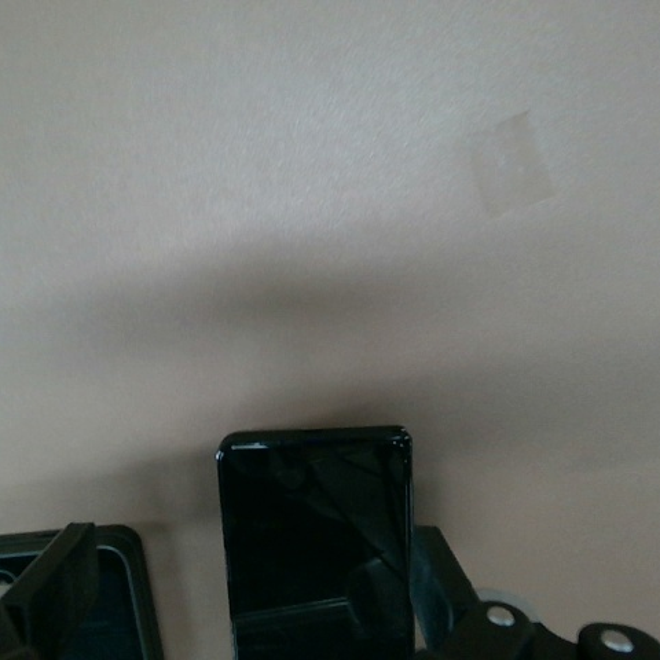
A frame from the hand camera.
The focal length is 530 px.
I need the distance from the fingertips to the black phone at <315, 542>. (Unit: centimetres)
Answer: 2.8 centimeters
